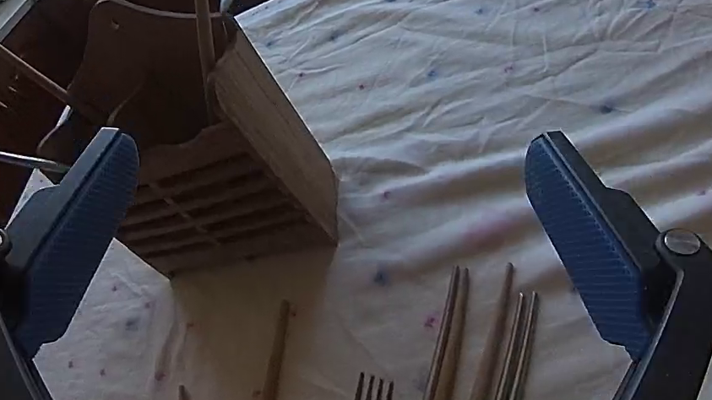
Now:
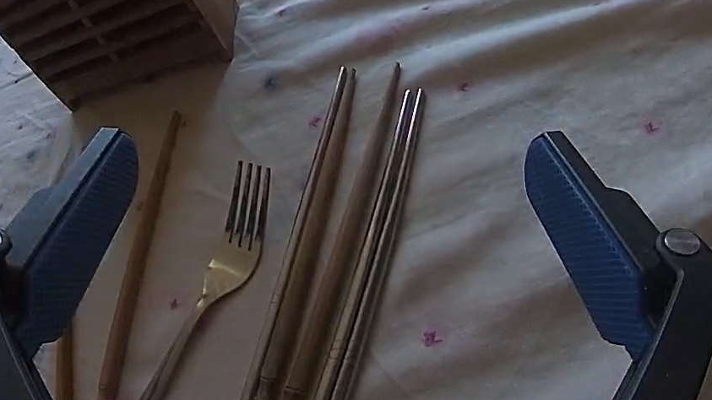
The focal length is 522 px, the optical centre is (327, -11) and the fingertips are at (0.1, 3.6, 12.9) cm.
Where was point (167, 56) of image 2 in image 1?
[270, 243]
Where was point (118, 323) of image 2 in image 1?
out of view
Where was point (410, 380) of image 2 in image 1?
out of view
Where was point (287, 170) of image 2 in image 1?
[405, 370]
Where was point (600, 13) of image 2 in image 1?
[707, 205]
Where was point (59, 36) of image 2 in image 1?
[156, 224]
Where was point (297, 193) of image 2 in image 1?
[417, 394]
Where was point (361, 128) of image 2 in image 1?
[477, 331]
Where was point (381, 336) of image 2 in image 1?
out of view
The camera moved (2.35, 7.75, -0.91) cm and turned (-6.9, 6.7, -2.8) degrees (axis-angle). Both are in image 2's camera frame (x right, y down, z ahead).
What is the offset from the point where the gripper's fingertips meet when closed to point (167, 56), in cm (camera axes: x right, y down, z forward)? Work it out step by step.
Same point in image 1: (270, 243)
Lens distortion: too large to triangulate
Estimated depth ≈ 32.1 cm
Right of the camera ≈ -10.2 cm
Down from the camera ≈ 4.3 cm
From the fingertips = (right, down, depth) - fingertips = (-10.2, 4.3, 32.1) - (0.1, 3.6, 12.9) = (-10.3, 0.7, 19.2) cm
Would the fingertips close on that exact spot? no
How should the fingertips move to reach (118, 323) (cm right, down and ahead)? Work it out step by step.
Same point in image 1: out of view, so can't triangulate
Estimated depth ≈ 19.0 cm
Right of the camera ≈ -9.6 cm
Down from the camera ≈ 15.4 cm
From the fingertips = (right, down, depth) - fingertips = (-9.6, 15.4, 19.0) - (0.1, 3.6, 12.9) = (-9.7, 11.8, 6.1) cm
Would the fingertips close on that exact spot? no
